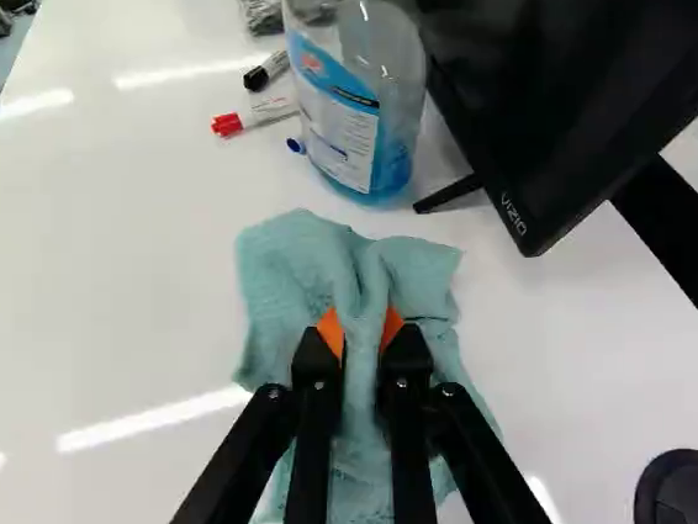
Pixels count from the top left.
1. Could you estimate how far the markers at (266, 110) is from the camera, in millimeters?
310 mm
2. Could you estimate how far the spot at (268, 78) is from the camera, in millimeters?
344 mm
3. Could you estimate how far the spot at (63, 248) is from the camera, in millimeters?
252 mm
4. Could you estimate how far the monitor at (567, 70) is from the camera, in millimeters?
135 mm
